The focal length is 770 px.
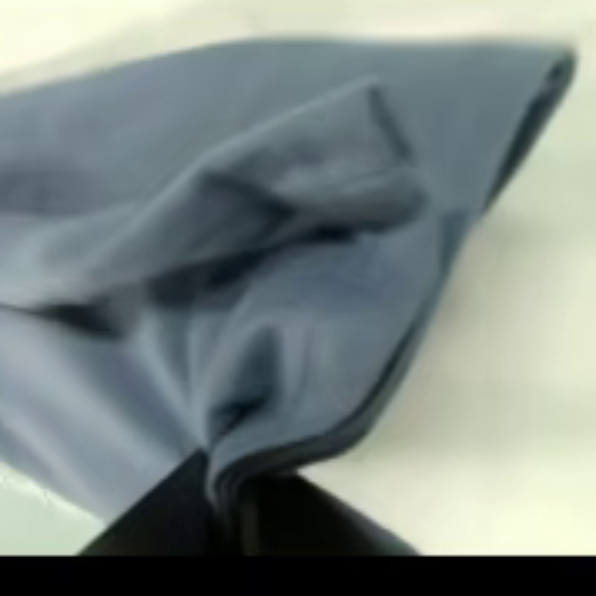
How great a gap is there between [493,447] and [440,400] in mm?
21

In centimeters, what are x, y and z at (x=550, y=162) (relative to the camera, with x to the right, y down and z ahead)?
(6.4, -3.5, 20.6)

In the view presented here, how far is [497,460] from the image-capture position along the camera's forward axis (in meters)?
0.238

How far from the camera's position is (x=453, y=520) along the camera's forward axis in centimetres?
25.2

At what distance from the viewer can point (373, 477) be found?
0.868 feet

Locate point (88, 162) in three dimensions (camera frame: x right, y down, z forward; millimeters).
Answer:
(-72, -47, 261)

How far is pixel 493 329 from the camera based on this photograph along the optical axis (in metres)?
0.227

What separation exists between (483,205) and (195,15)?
11.6 centimetres

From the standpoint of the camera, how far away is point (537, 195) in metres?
0.209

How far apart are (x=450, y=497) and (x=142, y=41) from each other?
0.187m

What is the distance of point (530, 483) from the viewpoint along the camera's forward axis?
0.770 feet

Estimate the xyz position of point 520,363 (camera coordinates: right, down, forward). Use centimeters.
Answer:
(6.3, 1.9, 22.5)

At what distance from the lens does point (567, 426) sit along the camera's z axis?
0.223 m

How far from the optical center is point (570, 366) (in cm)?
21.7

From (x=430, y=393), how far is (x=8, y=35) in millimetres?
221

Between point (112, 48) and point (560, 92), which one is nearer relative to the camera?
point (560, 92)

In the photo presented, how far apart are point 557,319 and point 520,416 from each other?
0.106ft

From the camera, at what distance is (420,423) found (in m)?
0.248

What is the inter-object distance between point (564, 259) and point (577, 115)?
3.7 centimetres
